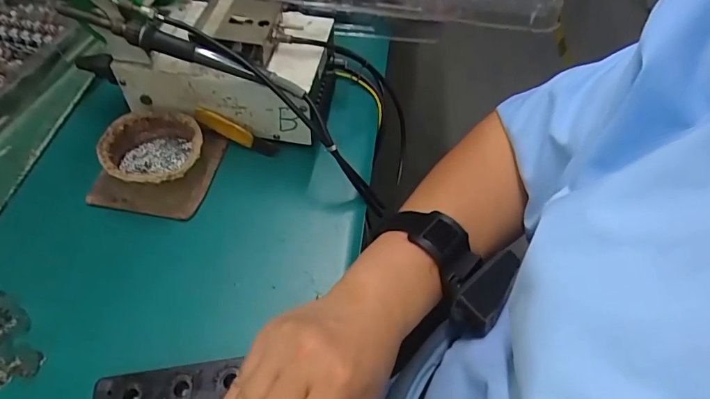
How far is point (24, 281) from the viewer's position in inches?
13.95

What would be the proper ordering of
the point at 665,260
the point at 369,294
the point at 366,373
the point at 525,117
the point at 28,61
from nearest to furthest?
the point at 665,260 → the point at 366,373 → the point at 369,294 → the point at 525,117 → the point at 28,61

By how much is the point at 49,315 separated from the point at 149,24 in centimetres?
23.4

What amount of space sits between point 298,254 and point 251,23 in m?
0.206

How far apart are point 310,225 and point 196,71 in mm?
164

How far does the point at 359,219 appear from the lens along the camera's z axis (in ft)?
1.338

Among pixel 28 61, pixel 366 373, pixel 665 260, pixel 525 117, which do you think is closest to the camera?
pixel 665 260

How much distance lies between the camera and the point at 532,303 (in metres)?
0.218

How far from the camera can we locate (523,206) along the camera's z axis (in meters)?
0.351

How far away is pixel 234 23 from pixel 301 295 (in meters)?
0.238

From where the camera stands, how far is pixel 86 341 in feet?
1.080

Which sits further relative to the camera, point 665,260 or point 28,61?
point 28,61

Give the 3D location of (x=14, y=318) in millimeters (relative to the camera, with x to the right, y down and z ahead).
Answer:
(-246, 86, 336)

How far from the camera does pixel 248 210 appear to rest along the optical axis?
40.9 centimetres

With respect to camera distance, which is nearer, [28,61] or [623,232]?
[623,232]

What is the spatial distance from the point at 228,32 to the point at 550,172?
28.1cm

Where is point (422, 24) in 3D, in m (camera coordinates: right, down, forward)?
(0.076, -0.198, 0.527)

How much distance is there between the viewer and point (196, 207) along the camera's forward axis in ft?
1.309

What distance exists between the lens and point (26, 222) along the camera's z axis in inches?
15.23

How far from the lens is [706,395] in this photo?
153 mm

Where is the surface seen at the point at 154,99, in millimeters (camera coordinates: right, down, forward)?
(-185, -93, 432)

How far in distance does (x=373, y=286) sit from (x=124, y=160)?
268mm
